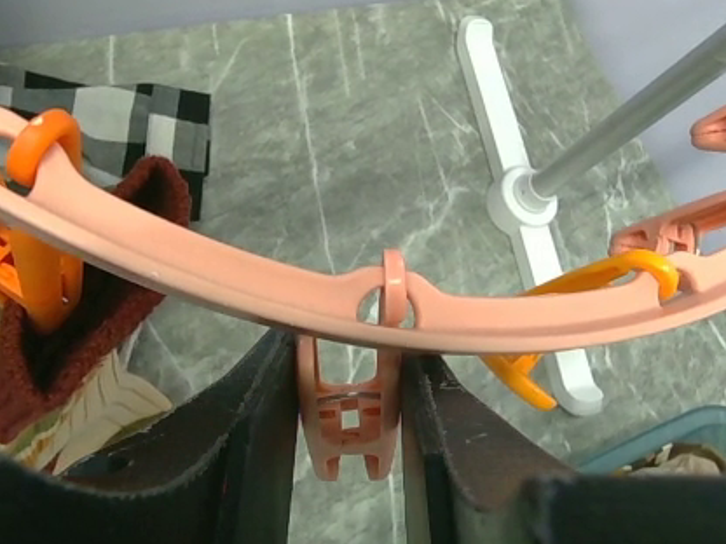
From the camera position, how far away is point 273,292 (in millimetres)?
108

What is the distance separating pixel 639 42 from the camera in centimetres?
70.6

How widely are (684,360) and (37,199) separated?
2.074ft

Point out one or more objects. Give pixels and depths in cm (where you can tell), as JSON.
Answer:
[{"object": "hanger ring", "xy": [210, 267]}, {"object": "orange clip", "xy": [18, 250]}, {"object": "pink clip", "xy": [346, 424], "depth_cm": 14.3}]

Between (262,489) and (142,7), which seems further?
(142,7)

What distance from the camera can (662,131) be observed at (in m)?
0.71

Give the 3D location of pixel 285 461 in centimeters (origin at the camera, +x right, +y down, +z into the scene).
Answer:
(-1.3, 3.2, 11.7)

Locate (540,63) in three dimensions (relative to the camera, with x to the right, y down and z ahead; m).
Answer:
(0.180, -0.212, 0.684)

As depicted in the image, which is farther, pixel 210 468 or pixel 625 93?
pixel 625 93

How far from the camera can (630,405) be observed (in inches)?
22.79

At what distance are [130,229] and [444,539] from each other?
2.40 inches

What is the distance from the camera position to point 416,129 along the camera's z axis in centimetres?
59.5

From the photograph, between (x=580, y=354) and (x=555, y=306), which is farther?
(x=580, y=354)

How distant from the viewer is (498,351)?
122 millimetres

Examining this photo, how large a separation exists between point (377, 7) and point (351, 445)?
561 millimetres

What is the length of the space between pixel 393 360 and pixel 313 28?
1.697 feet

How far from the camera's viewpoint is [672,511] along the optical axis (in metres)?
0.03

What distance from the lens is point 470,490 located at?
6.4 cm
